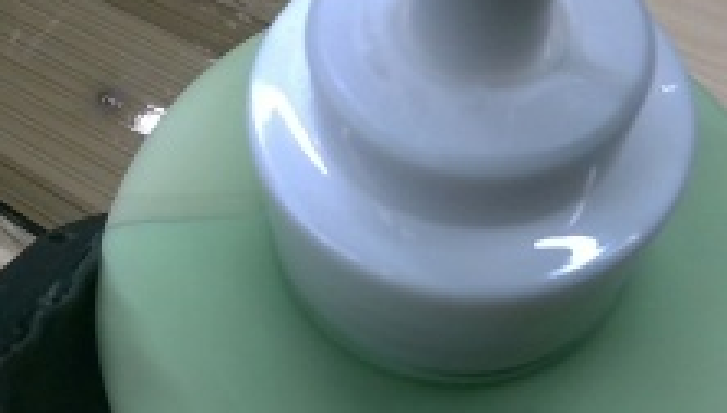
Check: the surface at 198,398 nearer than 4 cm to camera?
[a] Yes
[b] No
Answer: b
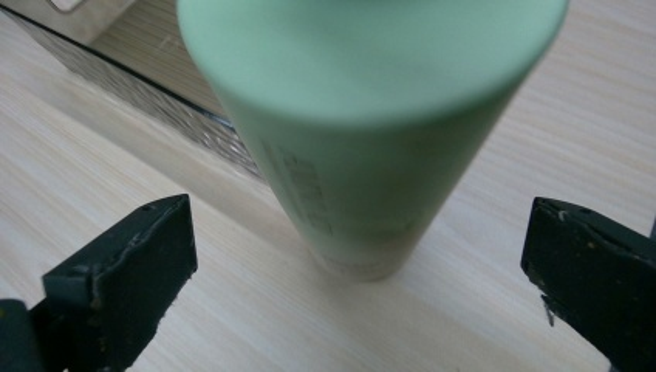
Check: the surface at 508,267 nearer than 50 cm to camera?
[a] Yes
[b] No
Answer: a
